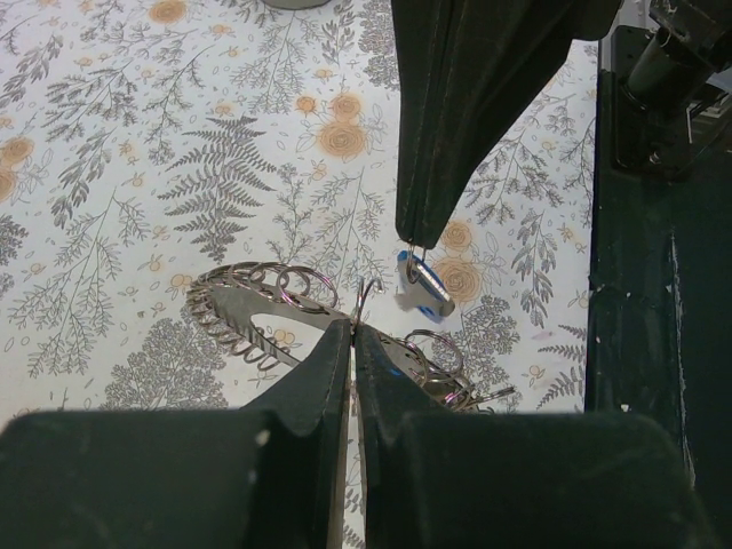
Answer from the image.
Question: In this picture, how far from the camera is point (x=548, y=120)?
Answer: 43.8 centimetres

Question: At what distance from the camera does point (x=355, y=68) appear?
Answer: 46.1 centimetres

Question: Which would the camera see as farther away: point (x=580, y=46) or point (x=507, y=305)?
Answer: point (x=580, y=46)

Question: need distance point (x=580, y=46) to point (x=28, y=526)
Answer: 59.1 centimetres

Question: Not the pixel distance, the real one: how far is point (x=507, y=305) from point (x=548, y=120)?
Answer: 20.7 centimetres

